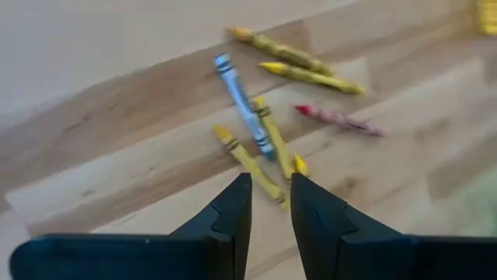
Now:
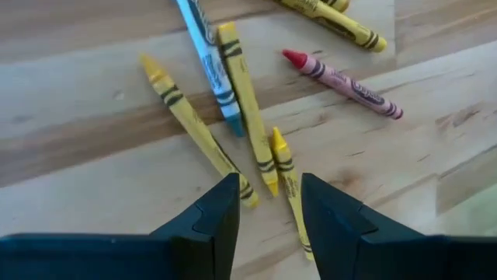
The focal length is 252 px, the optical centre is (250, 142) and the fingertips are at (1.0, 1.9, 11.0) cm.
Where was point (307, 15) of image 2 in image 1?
[308, 82]
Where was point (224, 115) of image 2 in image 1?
[263, 151]
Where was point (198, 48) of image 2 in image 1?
[244, 115]
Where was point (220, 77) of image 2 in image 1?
[259, 129]
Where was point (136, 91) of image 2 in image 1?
[211, 144]
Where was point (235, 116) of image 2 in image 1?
[270, 151]
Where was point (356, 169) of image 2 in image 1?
[358, 175]
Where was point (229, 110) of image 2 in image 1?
[266, 148]
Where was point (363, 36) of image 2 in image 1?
[346, 88]
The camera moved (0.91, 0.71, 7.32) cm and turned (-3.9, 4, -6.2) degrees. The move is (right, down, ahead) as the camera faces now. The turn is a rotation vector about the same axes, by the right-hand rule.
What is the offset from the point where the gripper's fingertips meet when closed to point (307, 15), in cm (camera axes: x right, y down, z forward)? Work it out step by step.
Same point in image 1: (308, 82)
Lens distortion: small
Corrected for the turn = (308, 82) rotated by (3.9, -4, 6.2) degrees = (298, 70)
Disparity in y = 70 − 15 = 55 px
Pixels from centre = 70 − 142 = -72 px
Depth = (focal length × move down − pixels from centre × move ahead) / disparity = (252 × 0.71 − (-72) × 7.32) / 55 = (178.92 − (-527.04)) / 55 = 705.96 / 55 = 12.8 cm
Right of the camera = (x − centre x) × depth / focal length = (307 − 250) × 12.8 / 252 = 2.9 cm
Down from the camera = (y − centre y) × depth / focal length = (15 − 142) × 12.8 / 252 = -6.5 cm
From the fingertips = (right, down, depth) − fingertips = (2.9, -6.5, 12.8) − (1.0, 1.9, 11.0) = (1.9, -8.4, 1.8) cm
Between the fingers? no
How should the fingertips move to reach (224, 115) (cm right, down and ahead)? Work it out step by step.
Same point in image 1: (263, 151)
Lens distortion: small
Corrected for the turn = (263, 151) rotated by (3.9, -4, 6.2) degrees = (245, 134)
Disparity in x = 245 − 224 = 21 px
Pixels from centre = 245 − 250 = -5 px
Depth = (focal length × move right − pixels from centre × move ahead) / disparity = (252 × 0.91 − (-5) × 7.32) / 21 = (229.32 − (-36.6)) / 21 = 265.92 / 21 = 12.7 cm
Right of the camera = (x − centre x) × depth / focal length = (224 − 250) × 12.7 / 252 = -1.3 cm
Down from the camera = (y − centre y) × depth / focal length = (115 − 142) × 12.7 / 252 = -1.4 cm
From the fingertips = (right, down, depth) − fingertips = (-1.3, -1.4, 12.7) − (1.0, 1.9, 11.0) = (-2.3, -3.3, 1.7) cm
Between the fingers? no
